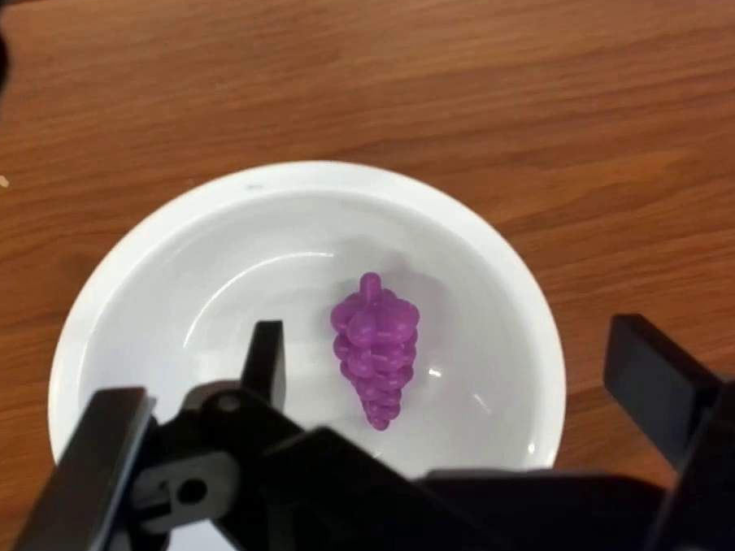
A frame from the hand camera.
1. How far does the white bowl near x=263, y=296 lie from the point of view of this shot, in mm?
The white bowl near x=263, y=296 sits about 290 mm away.
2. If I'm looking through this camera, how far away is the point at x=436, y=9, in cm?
The point at x=436, y=9 sits about 27.3 cm away.
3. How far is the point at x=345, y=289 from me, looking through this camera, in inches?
It's about 11.6 in away.
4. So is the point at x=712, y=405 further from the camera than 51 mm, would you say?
Yes.
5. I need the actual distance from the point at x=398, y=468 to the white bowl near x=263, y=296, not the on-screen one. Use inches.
4.5 in or so.
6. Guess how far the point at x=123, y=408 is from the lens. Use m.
Roughly 0.110 m from the viewpoint.
